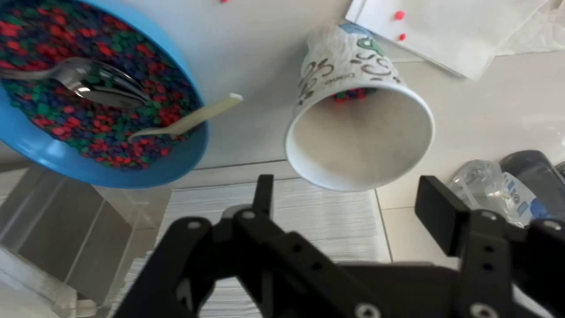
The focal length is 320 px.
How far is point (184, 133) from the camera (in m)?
0.284
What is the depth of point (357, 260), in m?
0.290
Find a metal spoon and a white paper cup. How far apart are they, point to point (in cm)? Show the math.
Metal spoon: pixel (87, 75), depth ≈ 24.8 cm
White paper cup: pixel (358, 141), depth ≈ 24.6 cm
Difference across the image ≈ 21.3 cm
Depth difference = 24.8 - 24.6 = 0.2 cm
Straight-line distance = sqrt(difference across the image^2 + depth difference^2) = sqrt(21.3^2 + 0.2^2) = 21.3 cm
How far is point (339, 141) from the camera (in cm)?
24.8
